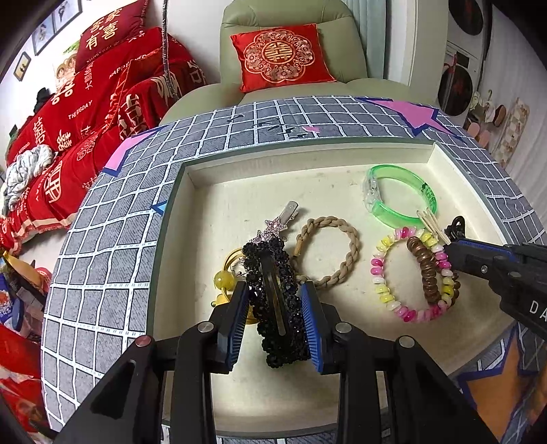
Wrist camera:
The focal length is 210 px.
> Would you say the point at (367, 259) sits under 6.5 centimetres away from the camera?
No.
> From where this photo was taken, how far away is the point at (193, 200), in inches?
Roughly 7.4 inches.
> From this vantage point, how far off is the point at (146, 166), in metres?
Roughly 0.255 metres.
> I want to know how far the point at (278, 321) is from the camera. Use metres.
Roughly 0.114 metres.
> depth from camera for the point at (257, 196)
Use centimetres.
Roughly 18.9 centimetres.
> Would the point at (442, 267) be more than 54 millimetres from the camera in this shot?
Yes.
